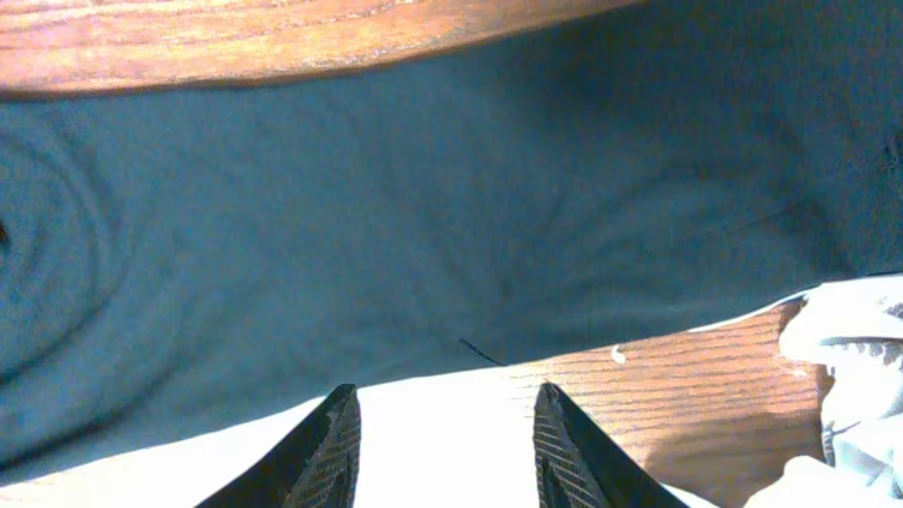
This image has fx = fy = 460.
How far does the black cloth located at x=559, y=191 sit to either side of the jaws? Give it in mm. -> right 49
Along the tool's pointing axis, how far past the tip is the black cloth? Give it in mm. Number only. -> 124
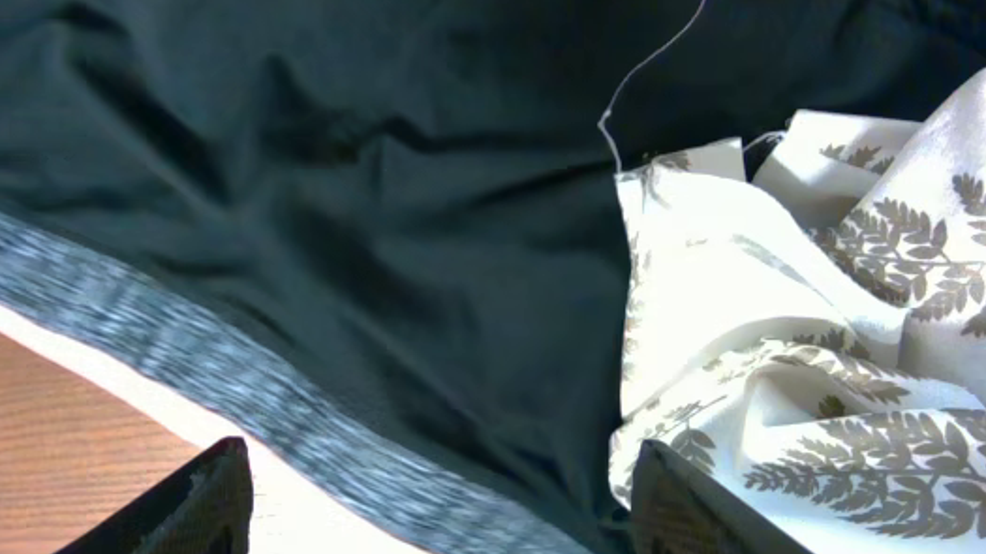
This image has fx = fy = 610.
How far does the black cloth located at x=282, y=107 sit to either side of the jaws? Give it in mm. -> left 66
Along the tool's pointing axis, how far past the tip is the black cloth located at x=282, y=107? Give it in mm. Number only. -> 180
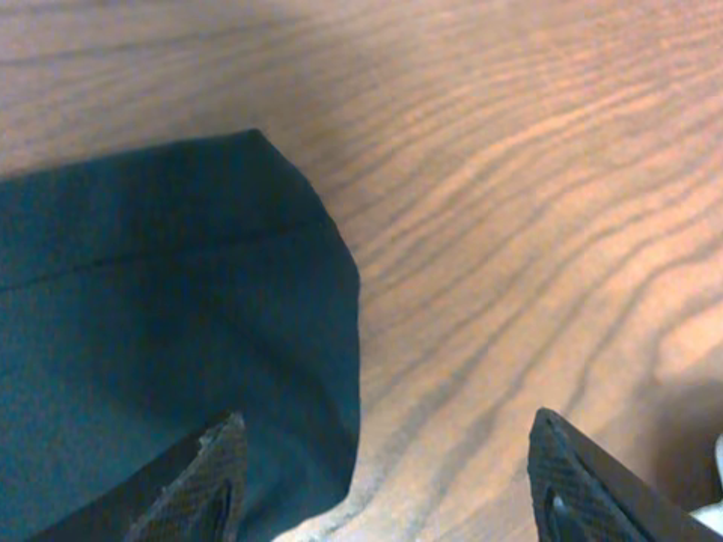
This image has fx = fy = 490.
How far does the black cloth located at x=136, y=277 sit to either side of the jaws? Give it in mm. -> left 78
Along the tool's pointing axis, how far past the tip is the black cloth located at x=136, y=277? Give it in mm. Number only. -> 63
